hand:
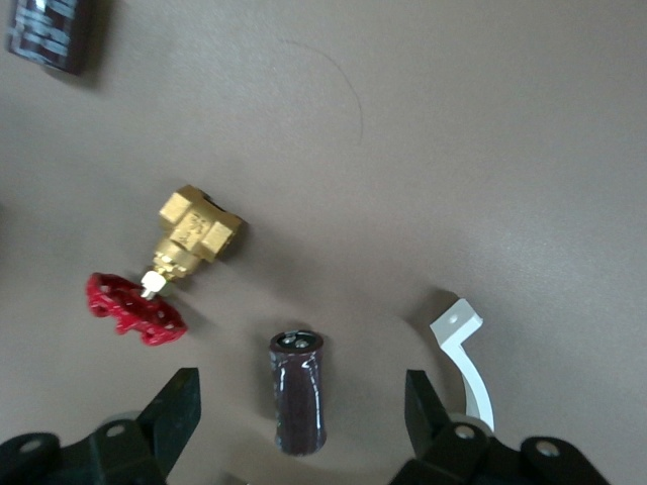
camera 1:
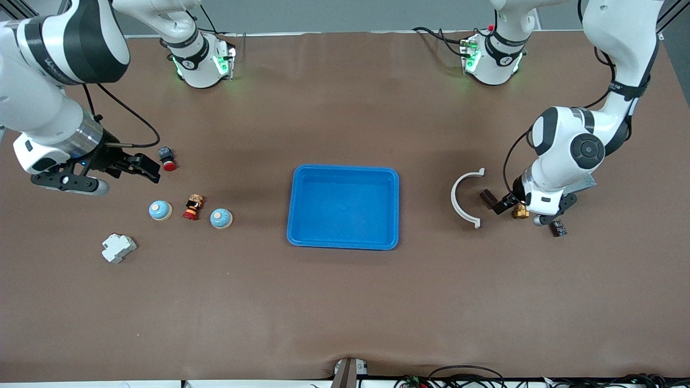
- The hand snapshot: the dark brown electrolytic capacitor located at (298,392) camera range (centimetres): 20.5
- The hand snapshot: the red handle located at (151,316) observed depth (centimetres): 18.6
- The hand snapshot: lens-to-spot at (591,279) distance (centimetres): 22.1
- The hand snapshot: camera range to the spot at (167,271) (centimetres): 19.3
